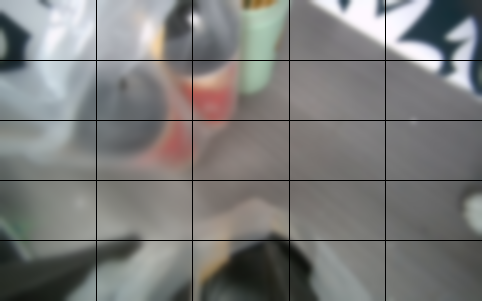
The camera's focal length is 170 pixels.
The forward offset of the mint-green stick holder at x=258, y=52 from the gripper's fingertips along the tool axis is 21cm.
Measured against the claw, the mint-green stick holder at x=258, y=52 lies right.
